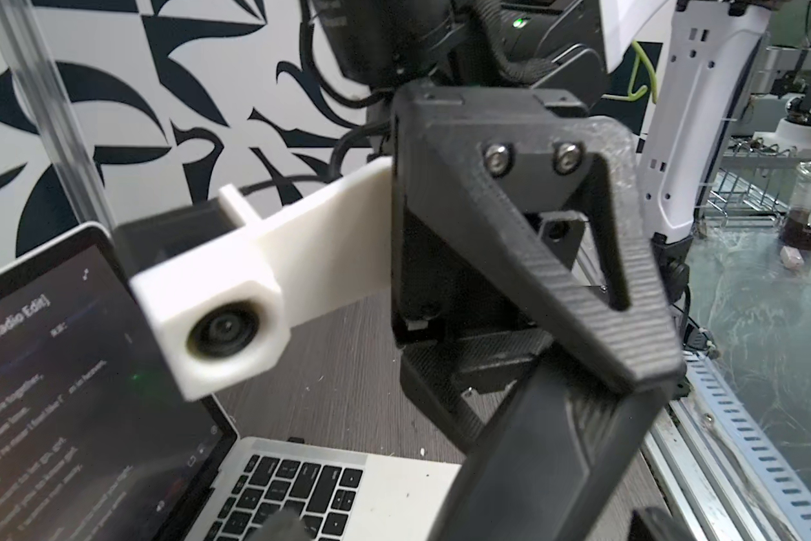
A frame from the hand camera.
Along the tool axis, the laptop sits beyond the tool tip by 11.0 centimetres.
With respect to the fingers, the laptop is located on the left.
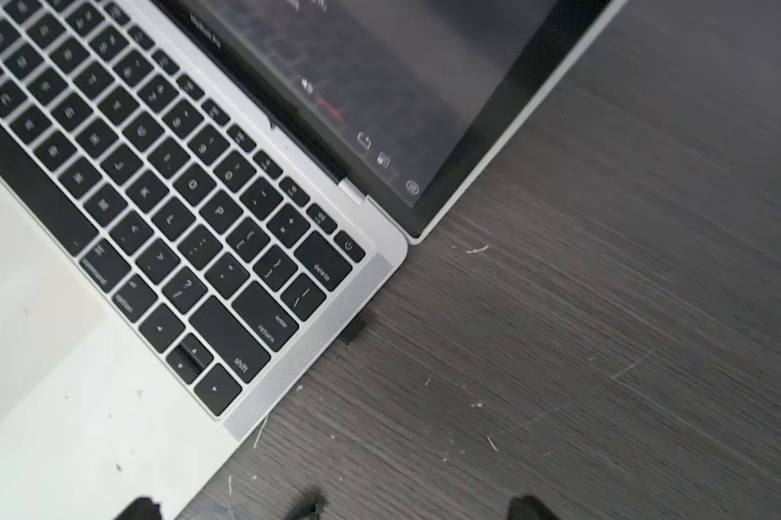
Along the tool axis, the laptop sits beyond the tool tip by 16.1 centimetres.
With respect to the fingers, the laptop is located on the left.
